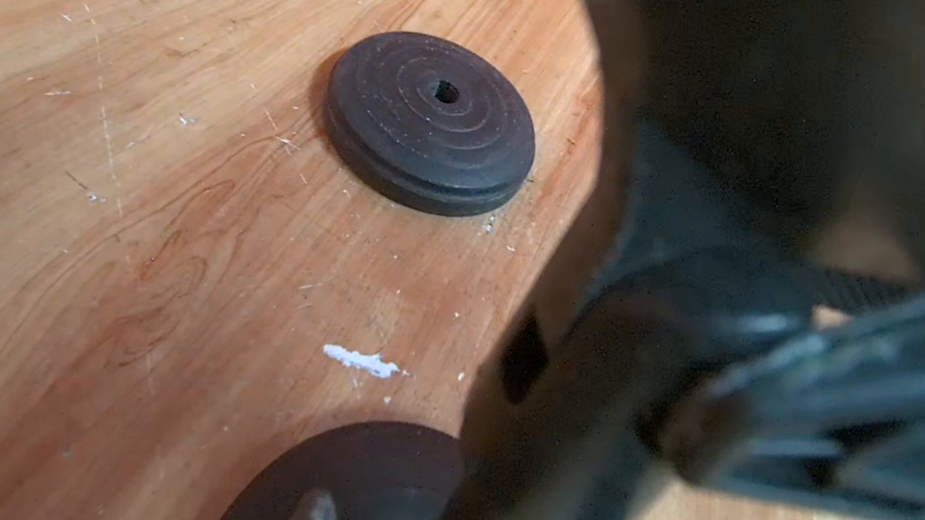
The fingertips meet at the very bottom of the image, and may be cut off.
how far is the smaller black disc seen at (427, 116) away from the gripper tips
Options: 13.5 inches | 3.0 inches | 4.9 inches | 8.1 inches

8.1 inches

